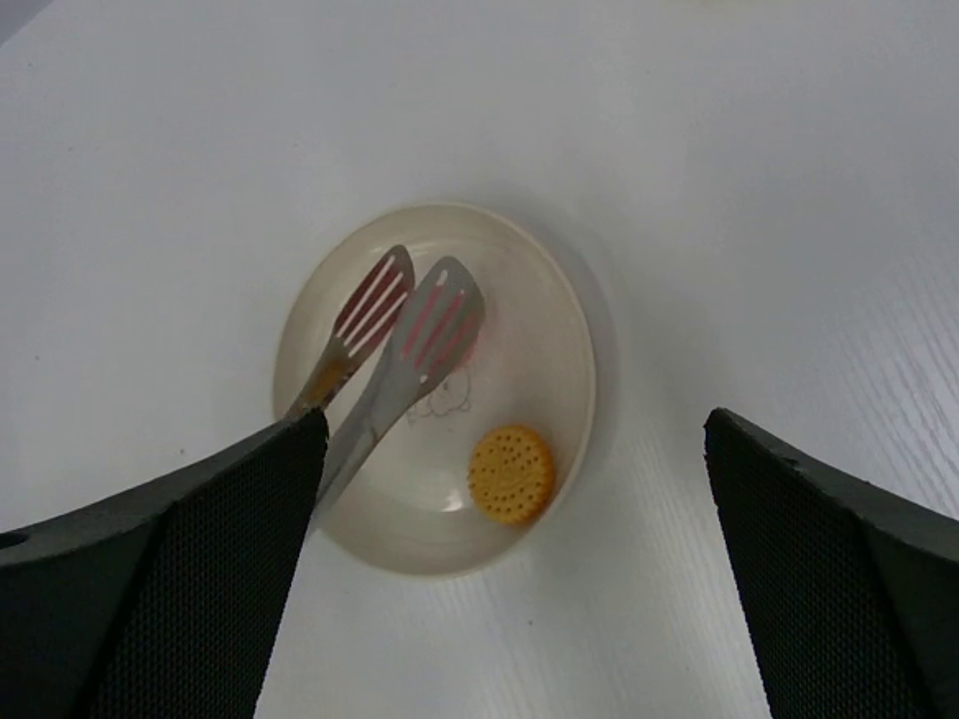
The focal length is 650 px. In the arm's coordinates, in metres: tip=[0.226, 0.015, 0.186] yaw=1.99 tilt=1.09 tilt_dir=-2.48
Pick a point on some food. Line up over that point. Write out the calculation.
Food: pixel (514, 468)
Where the gripper would land: (665, 426)
Gap right in the picture ≈ -0.070 m
Gap up in the picture ≈ -0.020 m
Picture right, in the arm's axes = (cos(yaw), sin(yaw)) = (cos(1.99), sin(1.99)) = (-0.407, 0.913)
Picture up, in the arm's axes = (-sin(yaw), cos(yaw)) = (-0.913, -0.407)
Move = gap right · picture right + gap up · picture up = -0.070 · (-0.407, 0.913) + (-0.020) · (-0.913, -0.407) = (0.047, -0.056) m
Target = tip + move = (0.226, 0.015) + (0.047, -0.056) = (0.273, -0.041) m
Length of the move = √(0.047² + (-0.056)²) = 0.073 m
Lined up before moving (within 0.02 m)? 0.073 ≥ 0.02, so no
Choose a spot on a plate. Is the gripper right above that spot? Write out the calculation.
Plate: pixel (407, 517)
Where the gripper would land: (665, 426)
Gap right in the picture ≈ -0.142 m
Gap up in the picture ≈ -0.049 m
Picture right, in the arm's axes = (cos(yaw), sin(yaw)) = (cos(1.99), sin(1.99)) = (-0.407, 0.913)
Picture up, in the arm's axes = (-sin(yaw), cos(yaw)) = (-0.913, -0.407)
Move = gap right · picture right + gap up · picture up = -0.142 · (-0.407, 0.913) + (-0.049) · (-0.913, -0.407) = (0.103, -0.110) m
Target = tip + move = (0.226, 0.015) + (0.103, -0.110) = (0.329, -0.095) m
Length of the move = √(0.103² + (-0.110)²) = 0.151 m
Lined up (within 0.02 m)? 0.151 ≥ 0.02, so no
